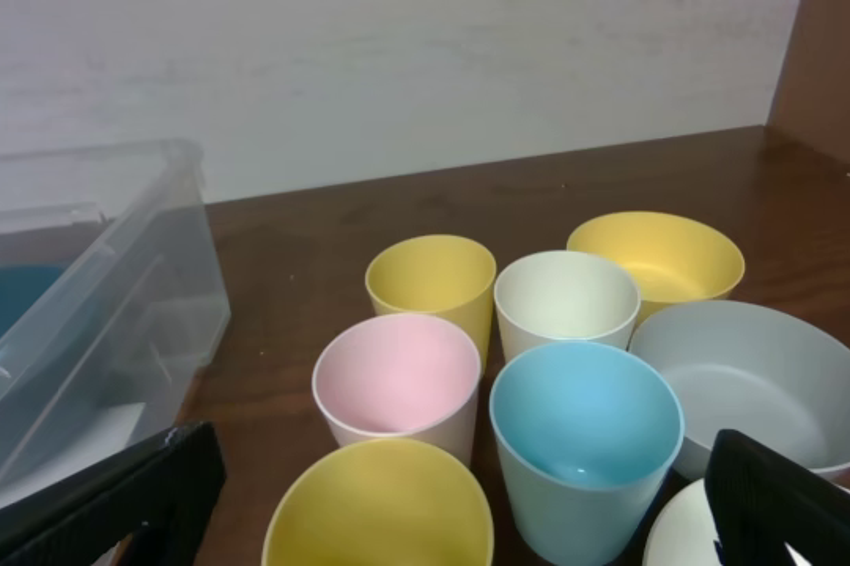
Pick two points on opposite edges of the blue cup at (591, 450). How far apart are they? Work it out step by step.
Real span ≈ 7.0 cm
Opposite edges: (503, 469), (682, 431)
Span in pixels = sqrt((682 - 503)^2 + (469 - 431)^2) = 183 px
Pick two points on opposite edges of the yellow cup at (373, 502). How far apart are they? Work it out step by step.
Real span ≈ 7.2 cm
Opposite edges: (280, 502), (487, 502)
Span in pixels = 487 - 280 = 207 px
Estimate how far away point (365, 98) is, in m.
0.56
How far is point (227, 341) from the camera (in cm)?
38.6
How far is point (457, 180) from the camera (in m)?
0.60
